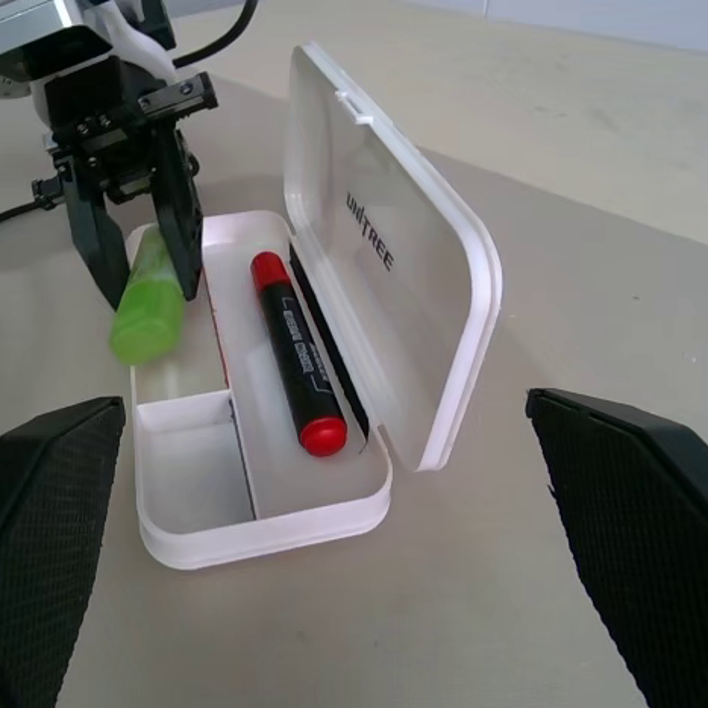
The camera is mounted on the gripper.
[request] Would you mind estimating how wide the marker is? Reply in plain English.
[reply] Best guess: 1.7 centimetres.
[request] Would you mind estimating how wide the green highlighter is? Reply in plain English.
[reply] Best guess: 2.5 centimetres.
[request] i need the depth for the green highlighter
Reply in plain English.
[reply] About 23.4 centimetres from the camera.
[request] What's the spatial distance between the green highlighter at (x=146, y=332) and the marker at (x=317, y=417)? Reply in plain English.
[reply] I'd say 7.5 centimetres.
